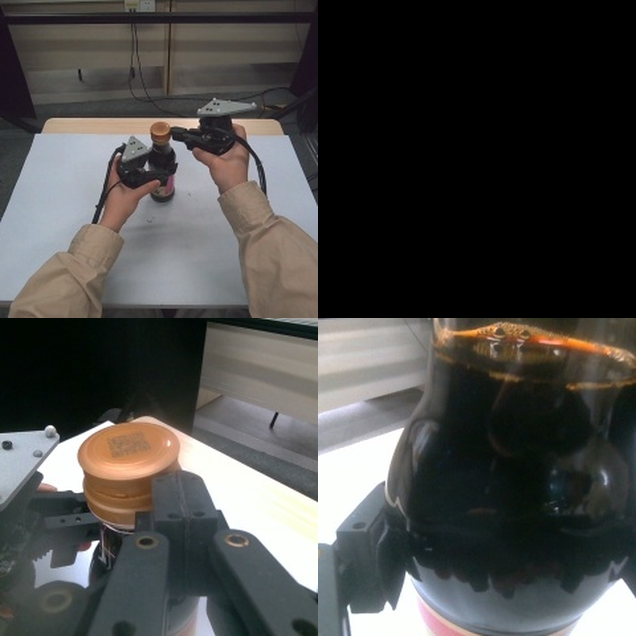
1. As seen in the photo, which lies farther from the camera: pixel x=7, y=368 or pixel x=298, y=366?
pixel x=298, y=366
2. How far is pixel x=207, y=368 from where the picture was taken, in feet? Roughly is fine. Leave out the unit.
5
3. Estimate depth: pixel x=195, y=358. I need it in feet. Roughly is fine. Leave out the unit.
4
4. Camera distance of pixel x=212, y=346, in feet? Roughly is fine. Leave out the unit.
5
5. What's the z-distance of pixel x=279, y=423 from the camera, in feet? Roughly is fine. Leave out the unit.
6
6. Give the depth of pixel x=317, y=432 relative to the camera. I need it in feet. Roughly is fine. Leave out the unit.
6
